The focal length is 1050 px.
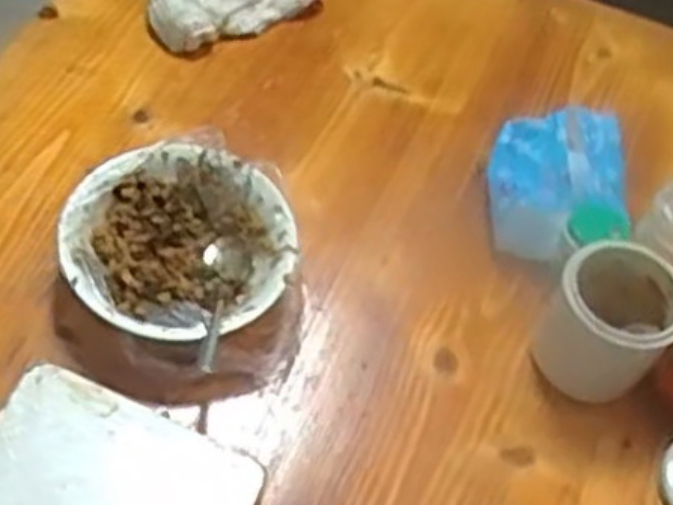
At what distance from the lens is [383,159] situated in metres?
0.909

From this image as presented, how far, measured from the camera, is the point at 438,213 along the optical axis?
34.85 inches

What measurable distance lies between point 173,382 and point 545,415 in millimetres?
273

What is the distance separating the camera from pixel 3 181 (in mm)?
832

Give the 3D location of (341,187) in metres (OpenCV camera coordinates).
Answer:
(0.003, -0.055, 0.888)

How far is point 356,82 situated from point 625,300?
312 millimetres

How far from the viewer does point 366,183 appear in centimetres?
89.3

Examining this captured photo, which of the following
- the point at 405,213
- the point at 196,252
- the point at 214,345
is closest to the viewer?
the point at 214,345

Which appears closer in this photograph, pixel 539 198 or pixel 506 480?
pixel 506 480

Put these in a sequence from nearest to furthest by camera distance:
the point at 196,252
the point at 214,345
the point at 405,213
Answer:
1. the point at 214,345
2. the point at 196,252
3. the point at 405,213

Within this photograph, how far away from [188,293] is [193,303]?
0.037 feet

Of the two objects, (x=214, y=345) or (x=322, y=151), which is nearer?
(x=214, y=345)

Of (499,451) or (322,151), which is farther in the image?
(322,151)

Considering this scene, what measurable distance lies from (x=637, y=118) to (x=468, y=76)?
15.6cm

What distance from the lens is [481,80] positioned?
976 millimetres

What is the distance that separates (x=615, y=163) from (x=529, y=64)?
165mm

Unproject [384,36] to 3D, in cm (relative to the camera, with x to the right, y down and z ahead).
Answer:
(4.4, -20.1, 97.9)

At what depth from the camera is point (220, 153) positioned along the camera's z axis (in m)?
0.808

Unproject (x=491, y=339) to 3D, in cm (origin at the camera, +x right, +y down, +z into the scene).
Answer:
(11.8, 6.7, 82.1)

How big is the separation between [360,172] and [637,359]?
0.269 meters

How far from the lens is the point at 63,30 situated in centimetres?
92.6

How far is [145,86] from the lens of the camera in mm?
908

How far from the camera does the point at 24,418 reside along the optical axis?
678mm
